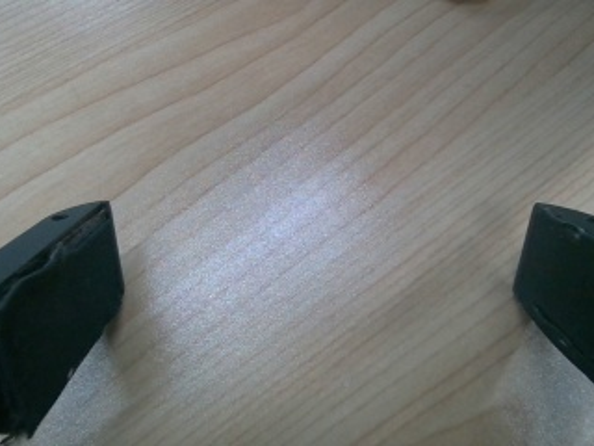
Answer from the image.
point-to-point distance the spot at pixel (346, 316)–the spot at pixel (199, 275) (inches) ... 1.5
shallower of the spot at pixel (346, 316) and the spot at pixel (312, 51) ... spot at pixel (346, 316)
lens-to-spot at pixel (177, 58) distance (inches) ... 4.9
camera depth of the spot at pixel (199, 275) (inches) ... 3.9
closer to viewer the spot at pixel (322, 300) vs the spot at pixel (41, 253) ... spot at pixel (41, 253)
